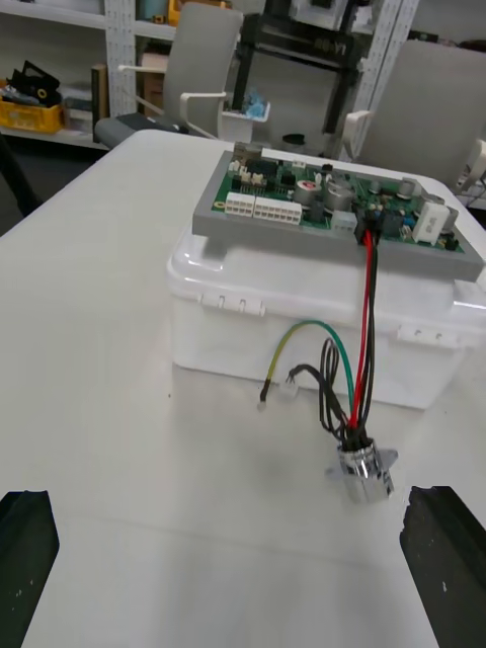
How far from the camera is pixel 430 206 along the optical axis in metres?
0.256

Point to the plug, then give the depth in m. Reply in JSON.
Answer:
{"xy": [366, 225], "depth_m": 0.257}

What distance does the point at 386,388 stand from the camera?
334 millimetres

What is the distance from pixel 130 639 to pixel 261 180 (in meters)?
0.310

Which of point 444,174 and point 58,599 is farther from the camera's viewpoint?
point 444,174

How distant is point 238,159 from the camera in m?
0.360

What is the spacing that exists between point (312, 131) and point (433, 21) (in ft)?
2.938

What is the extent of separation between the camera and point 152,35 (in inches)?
85.19

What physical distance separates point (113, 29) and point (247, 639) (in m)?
2.736

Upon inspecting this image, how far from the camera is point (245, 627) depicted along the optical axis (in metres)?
0.208

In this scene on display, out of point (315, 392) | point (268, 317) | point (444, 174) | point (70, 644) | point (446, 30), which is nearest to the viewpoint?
point (70, 644)

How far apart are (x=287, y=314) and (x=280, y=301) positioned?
0.012m

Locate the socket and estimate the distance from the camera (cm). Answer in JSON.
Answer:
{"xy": [362, 471], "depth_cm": 22.3}

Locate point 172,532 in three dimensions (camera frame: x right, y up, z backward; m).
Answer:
(-0.041, -0.128, -0.241)

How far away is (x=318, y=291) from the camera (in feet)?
0.922

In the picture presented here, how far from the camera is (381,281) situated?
0.910ft

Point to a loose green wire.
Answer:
(338, 341)

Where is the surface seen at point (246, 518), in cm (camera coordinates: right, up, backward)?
(0.4, -12.6, -25.4)

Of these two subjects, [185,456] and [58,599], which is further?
[185,456]

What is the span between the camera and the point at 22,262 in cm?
44.5
